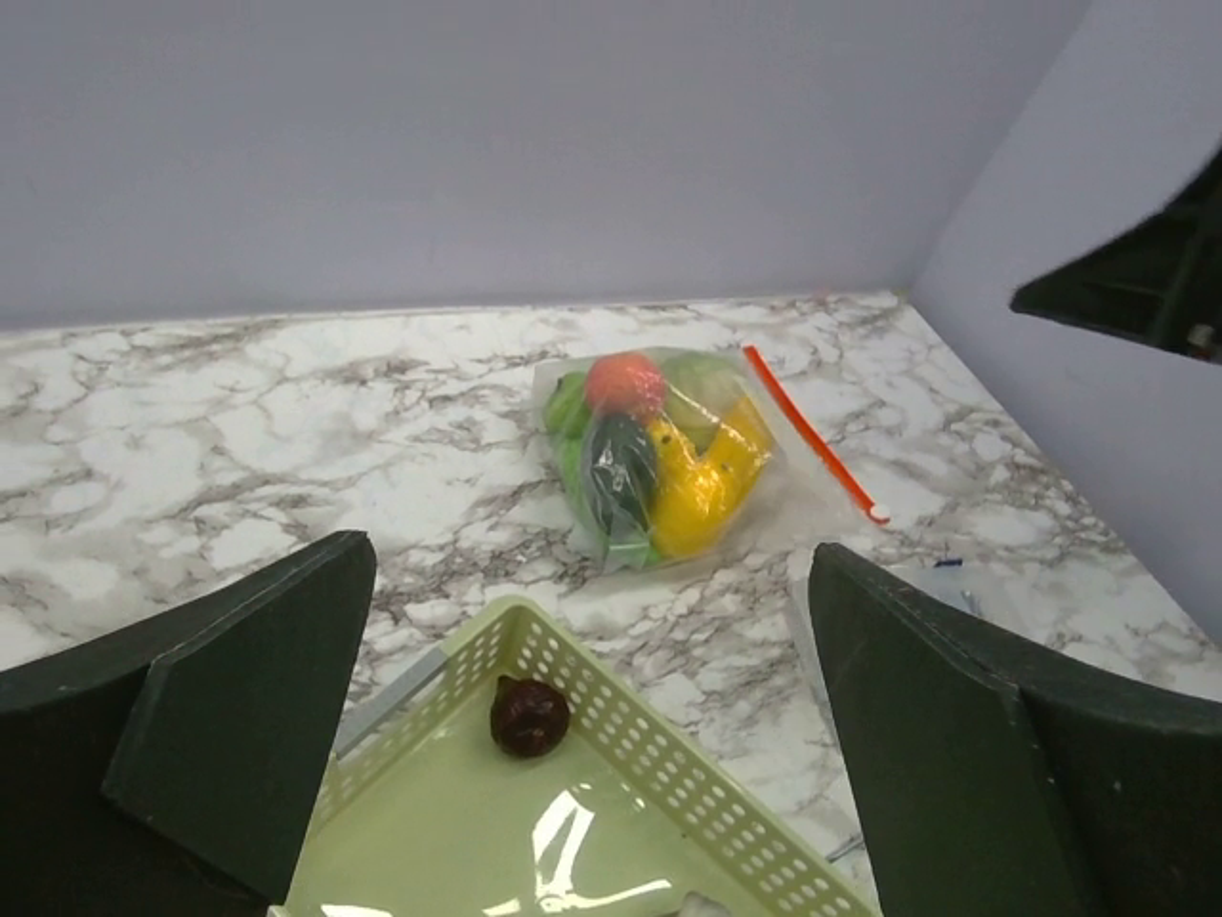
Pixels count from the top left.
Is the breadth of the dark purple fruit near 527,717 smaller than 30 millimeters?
No

